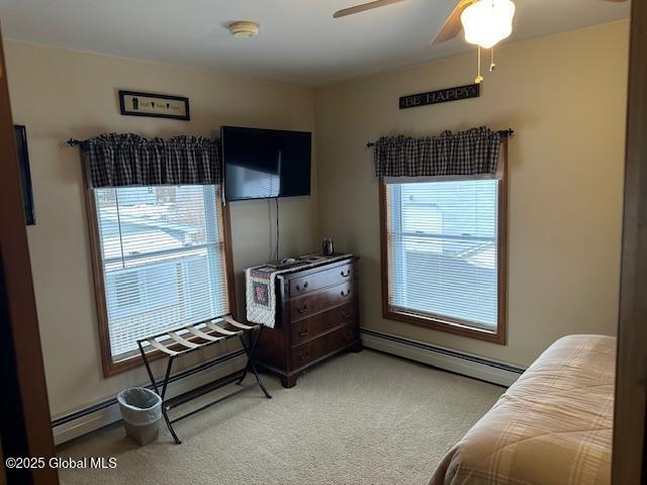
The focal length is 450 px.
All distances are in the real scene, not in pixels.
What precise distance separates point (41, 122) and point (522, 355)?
3.56 meters

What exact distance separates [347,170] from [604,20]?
2.18 meters

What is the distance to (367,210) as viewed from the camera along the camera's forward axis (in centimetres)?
406

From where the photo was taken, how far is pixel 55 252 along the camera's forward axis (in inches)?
109

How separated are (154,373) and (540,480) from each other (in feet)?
8.82

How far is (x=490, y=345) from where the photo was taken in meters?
3.44

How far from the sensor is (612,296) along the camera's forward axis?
288cm

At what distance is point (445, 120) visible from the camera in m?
3.46

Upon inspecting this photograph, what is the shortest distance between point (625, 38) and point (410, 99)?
145cm

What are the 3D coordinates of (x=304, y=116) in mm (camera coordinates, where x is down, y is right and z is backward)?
(-1198, -178, -4258)

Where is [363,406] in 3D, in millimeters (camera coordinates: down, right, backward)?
(1165, 283, -3174)

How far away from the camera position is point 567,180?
2.96 m

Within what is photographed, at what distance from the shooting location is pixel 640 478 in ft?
2.07

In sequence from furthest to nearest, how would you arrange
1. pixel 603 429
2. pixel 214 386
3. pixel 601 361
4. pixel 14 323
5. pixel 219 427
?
pixel 214 386 → pixel 219 427 → pixel 601 361 → pixel 603 429 → pixel 14 323

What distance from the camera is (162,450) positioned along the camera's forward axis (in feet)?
9.01

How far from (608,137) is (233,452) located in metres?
3.00

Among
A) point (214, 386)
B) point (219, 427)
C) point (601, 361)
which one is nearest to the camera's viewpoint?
point (601, 361)

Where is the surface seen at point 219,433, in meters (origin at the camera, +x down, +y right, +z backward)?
(1.24, -0.67, -2.90)

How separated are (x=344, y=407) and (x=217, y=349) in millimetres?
1182

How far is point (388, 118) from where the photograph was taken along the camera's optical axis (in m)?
3.80

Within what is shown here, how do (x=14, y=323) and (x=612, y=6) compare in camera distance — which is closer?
(x=14, y=323)

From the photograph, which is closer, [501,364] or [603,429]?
[603,429]

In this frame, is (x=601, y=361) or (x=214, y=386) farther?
(x=214, y=386)
